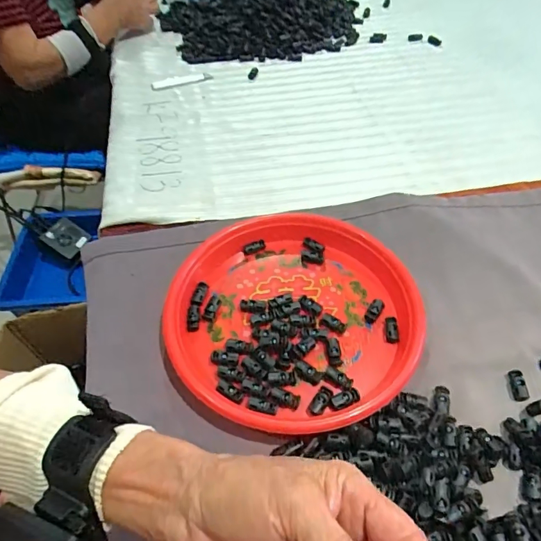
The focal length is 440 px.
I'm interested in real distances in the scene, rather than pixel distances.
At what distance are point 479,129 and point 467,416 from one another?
481 millimetres

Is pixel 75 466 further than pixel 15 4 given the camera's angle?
No

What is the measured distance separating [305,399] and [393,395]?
0.08 m

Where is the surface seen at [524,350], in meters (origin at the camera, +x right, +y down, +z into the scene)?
(0.254, 0.080, 0.436)

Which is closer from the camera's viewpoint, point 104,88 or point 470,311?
point 470,311

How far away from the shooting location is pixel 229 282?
0.50 meters

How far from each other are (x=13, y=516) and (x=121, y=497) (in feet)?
0.22

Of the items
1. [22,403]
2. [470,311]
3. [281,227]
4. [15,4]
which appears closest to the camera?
[22,403]

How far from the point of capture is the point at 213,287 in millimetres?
491

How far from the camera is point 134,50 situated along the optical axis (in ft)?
2.97

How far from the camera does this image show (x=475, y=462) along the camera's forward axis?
0.36 metres

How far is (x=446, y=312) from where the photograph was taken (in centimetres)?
47.0

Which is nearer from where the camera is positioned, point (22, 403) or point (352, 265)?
point (22, 403)

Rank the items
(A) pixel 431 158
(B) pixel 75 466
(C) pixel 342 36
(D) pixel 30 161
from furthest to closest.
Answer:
(D) pixel 30 161
(C) pixel 342 36
(A) pixel 431 158
(B) pixel 75 466

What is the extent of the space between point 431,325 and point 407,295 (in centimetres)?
4.0

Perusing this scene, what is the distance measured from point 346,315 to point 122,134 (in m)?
0.46

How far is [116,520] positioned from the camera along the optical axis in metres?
0.24

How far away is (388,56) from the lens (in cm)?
84.2

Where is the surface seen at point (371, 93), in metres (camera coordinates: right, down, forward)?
(0.176, -0.309, 0.763)

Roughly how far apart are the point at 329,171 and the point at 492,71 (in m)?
0.44

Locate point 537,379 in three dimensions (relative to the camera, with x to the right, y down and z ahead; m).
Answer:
(0.255, 0.104, 0.417)

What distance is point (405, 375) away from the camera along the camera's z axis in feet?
1.33

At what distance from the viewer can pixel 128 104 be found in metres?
0.75
